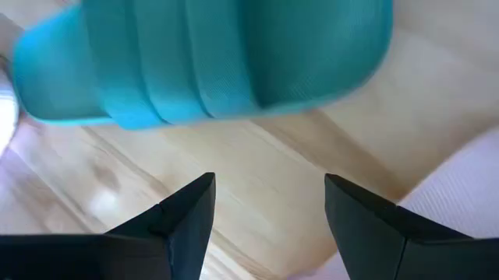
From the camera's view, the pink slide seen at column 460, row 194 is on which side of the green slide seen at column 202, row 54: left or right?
right
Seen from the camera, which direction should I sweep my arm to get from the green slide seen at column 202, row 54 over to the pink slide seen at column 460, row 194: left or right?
right
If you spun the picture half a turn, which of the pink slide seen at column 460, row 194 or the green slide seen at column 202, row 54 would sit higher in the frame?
the pink slide
